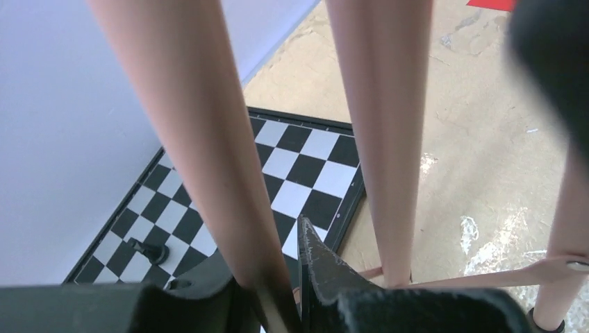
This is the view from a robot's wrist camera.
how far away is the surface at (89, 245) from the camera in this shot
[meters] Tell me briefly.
Depth: 0.397 m.
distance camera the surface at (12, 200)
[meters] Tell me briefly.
I'd estimate 0.351 m.
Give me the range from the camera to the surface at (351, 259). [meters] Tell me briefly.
Maybe 0.278 m.
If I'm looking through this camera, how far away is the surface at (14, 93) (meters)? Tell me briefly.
Estimated at 0.320 m.
